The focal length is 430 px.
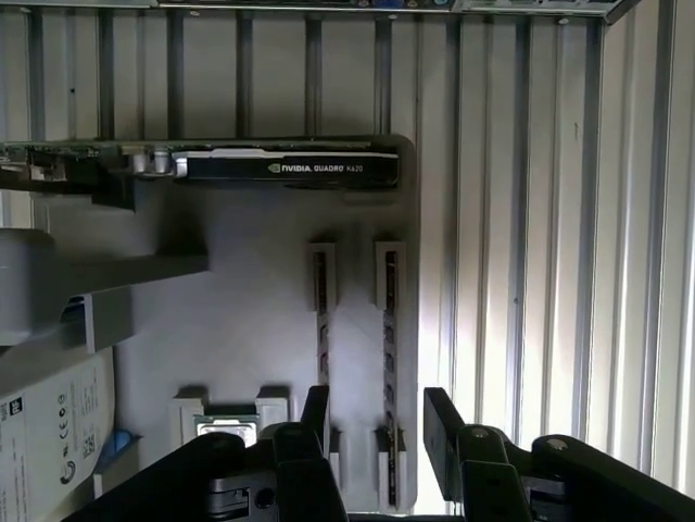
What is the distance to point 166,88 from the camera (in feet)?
0.786

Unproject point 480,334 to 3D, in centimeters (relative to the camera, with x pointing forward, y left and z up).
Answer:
(24.9, -7.7, -4.0)

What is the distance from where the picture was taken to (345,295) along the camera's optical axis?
9.40 inches

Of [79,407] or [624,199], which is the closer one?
[79,407]

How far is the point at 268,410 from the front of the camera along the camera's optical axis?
0.234m

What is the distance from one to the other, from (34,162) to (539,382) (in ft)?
0.897

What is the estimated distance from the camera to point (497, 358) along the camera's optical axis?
0.250 meters

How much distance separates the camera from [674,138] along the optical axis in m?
0.242

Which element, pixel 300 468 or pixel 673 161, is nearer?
pixel 300 468

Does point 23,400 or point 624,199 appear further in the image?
point 624,199

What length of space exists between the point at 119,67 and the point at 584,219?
0.277 m

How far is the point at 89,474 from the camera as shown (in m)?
0.216

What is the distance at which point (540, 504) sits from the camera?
103mm

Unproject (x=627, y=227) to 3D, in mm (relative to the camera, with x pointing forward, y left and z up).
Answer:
(245, -161, 22)

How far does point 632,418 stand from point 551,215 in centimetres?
13.1

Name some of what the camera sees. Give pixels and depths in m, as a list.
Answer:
- ram (388,326): 0.241 m

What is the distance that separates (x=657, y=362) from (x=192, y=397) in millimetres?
270

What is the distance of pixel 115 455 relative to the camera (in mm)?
228
